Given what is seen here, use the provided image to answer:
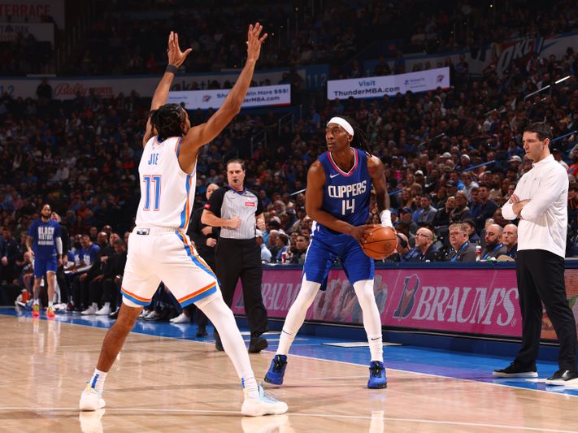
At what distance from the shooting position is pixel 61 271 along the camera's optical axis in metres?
20.1

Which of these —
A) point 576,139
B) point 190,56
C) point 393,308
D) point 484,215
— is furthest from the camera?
point 190,56

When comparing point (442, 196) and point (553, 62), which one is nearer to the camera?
point (442, 196)

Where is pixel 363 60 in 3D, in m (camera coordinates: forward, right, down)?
(30.54, 2.88, -6.01)

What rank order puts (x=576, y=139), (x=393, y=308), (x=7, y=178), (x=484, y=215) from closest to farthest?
(x=393, y=308), (x=484, y=215), (x=576, y=139), (x=7, y=178)

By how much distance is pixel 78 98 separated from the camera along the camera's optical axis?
1296 inches

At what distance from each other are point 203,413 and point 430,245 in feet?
23.6

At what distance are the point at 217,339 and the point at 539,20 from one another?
1892 cm

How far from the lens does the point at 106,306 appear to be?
58.2ft

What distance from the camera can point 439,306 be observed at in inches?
411

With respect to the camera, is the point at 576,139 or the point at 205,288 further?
the point at 576,139

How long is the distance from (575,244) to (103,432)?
7.62 m

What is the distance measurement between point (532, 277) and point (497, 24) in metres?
21.0

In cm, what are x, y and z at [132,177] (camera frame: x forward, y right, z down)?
(2835, -562, -140)

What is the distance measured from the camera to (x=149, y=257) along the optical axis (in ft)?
18.5

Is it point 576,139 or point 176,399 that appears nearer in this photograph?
point 176,399

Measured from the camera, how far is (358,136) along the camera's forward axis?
24.7 feet

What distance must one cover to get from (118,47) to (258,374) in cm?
2966

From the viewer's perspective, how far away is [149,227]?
225 inches

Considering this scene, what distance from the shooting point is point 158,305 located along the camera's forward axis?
52.7ft

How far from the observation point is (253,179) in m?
26.1

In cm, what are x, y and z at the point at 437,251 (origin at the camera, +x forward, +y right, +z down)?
(1220, 229, 54)

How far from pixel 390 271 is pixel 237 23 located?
25827 mm
